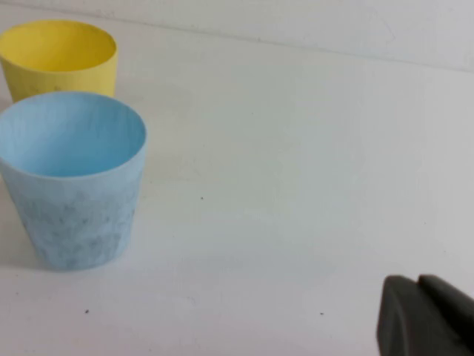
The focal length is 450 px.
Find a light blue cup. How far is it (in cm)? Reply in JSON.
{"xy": [71, 179], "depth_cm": 21.3}
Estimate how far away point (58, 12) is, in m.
0.55
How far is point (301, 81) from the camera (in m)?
0.51
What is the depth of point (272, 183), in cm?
37.2
